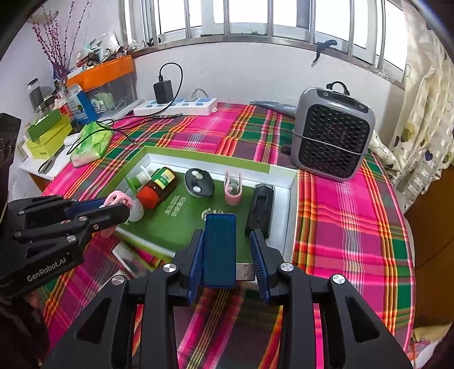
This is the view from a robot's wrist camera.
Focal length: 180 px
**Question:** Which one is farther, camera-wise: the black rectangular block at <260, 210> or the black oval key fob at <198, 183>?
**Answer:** the black oval key fob

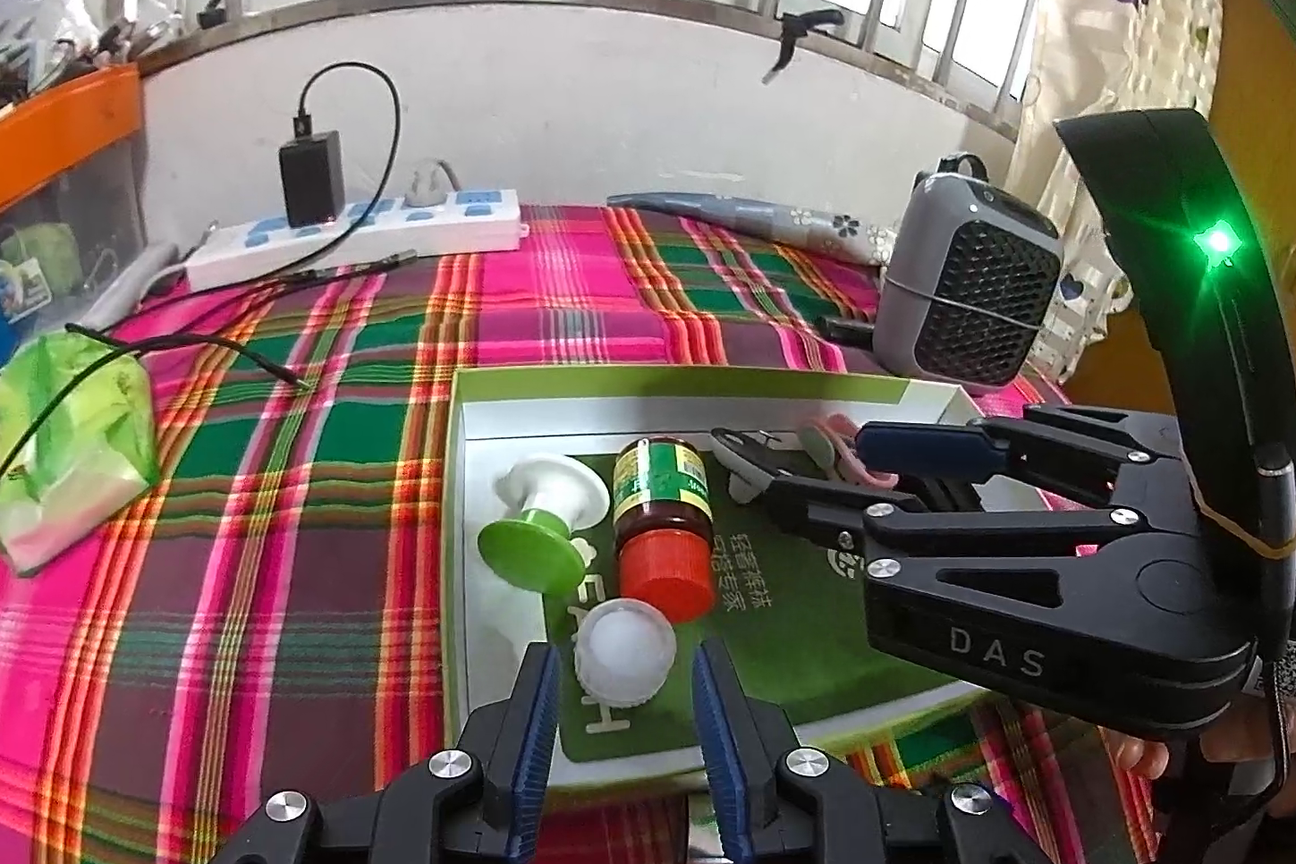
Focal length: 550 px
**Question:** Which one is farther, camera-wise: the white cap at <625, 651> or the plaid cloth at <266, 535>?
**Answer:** the plaid cloth

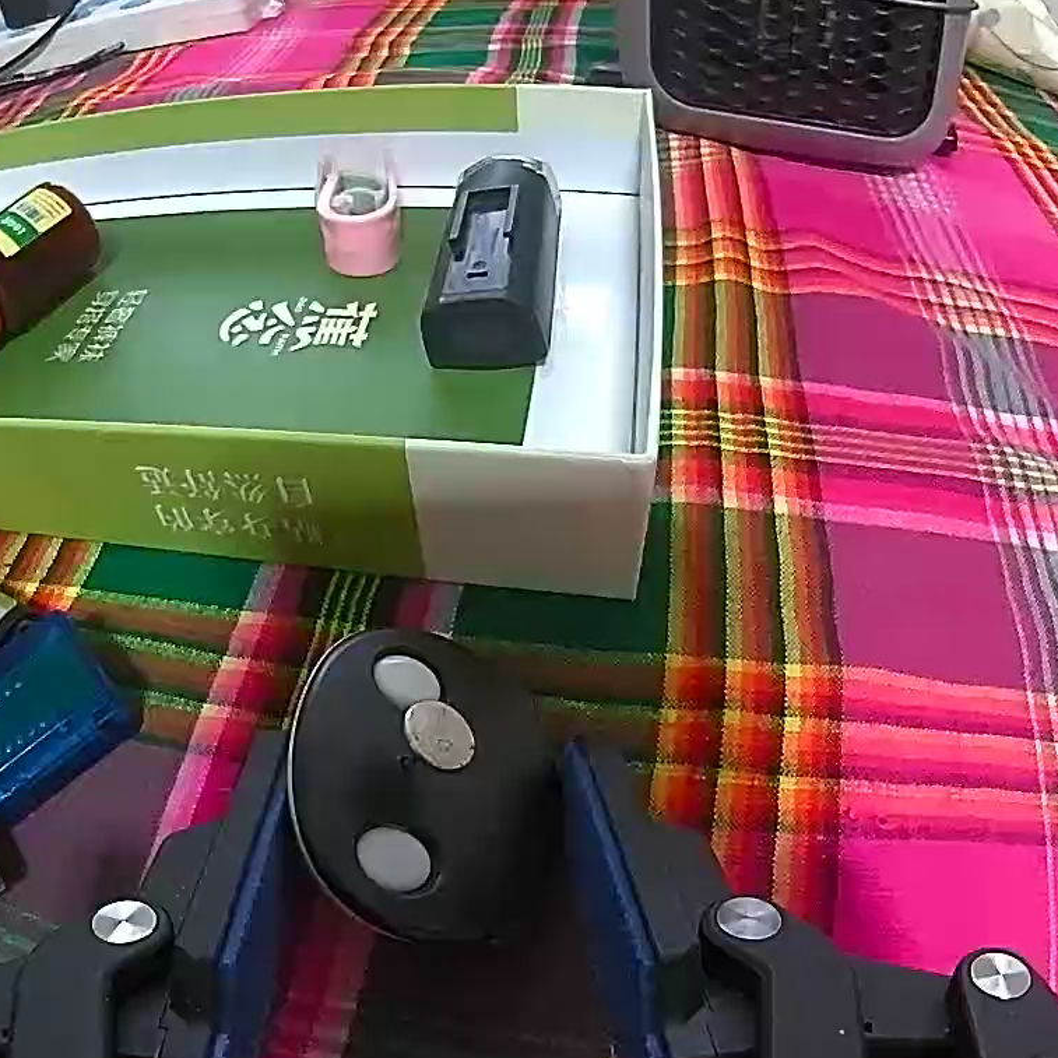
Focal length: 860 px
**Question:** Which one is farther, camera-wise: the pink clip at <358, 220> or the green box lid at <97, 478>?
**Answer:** the pink clip

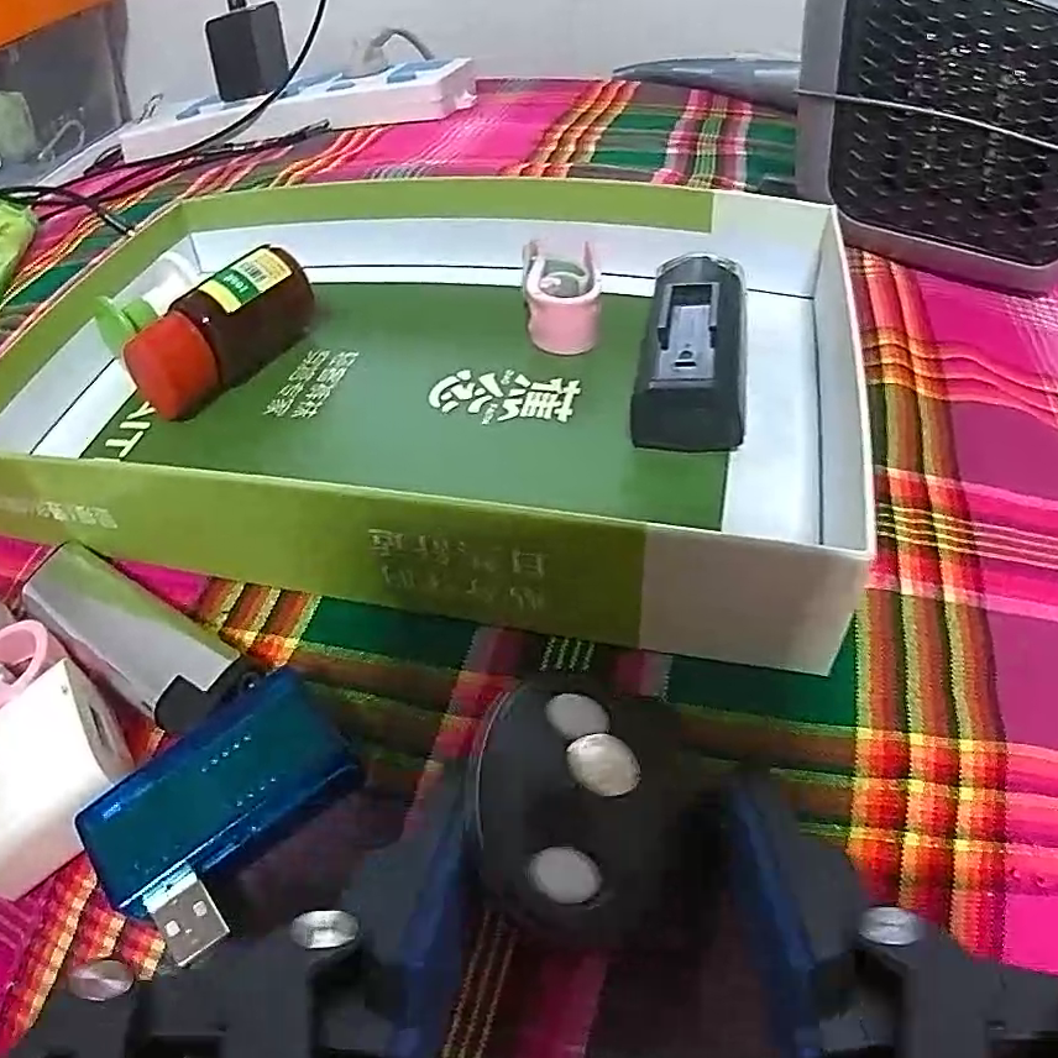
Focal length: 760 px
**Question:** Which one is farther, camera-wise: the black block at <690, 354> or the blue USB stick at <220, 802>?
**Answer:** the black block

